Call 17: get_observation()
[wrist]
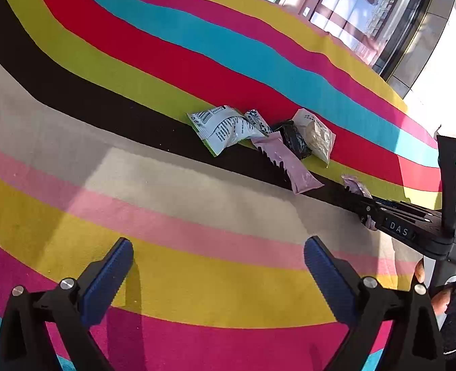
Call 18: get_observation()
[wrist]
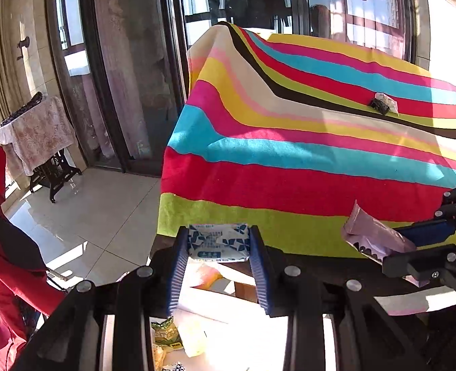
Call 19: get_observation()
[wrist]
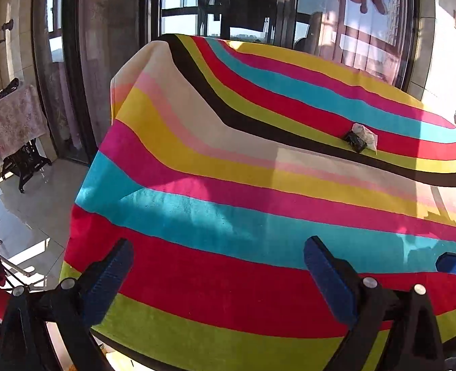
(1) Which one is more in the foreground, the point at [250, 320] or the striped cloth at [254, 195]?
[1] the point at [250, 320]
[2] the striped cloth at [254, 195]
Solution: [1]
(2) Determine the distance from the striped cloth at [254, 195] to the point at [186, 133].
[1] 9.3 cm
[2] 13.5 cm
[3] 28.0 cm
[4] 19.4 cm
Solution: [2]
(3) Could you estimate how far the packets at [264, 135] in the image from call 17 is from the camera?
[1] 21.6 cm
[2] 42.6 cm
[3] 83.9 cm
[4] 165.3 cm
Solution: [1]
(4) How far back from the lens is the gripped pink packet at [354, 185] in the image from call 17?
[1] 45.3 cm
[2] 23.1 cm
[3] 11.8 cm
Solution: [2]
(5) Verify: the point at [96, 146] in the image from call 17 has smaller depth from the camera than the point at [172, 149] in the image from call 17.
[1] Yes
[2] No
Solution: [1]
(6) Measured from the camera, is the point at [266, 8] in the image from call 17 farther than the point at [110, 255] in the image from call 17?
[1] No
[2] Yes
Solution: [2]
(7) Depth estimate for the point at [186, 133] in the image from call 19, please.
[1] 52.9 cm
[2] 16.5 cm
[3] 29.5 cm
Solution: [3]
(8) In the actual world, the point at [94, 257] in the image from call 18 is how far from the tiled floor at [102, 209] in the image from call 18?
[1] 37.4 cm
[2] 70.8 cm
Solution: [1]
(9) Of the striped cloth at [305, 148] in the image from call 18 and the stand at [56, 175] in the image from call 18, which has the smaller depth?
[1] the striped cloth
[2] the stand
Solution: [1]
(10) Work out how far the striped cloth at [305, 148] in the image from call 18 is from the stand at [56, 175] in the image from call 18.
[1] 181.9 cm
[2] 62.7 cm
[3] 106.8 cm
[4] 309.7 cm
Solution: [1]
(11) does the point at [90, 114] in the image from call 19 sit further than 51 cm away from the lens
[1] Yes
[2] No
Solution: [1]
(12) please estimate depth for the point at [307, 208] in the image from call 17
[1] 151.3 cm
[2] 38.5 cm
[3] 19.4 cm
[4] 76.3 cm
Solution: [3]
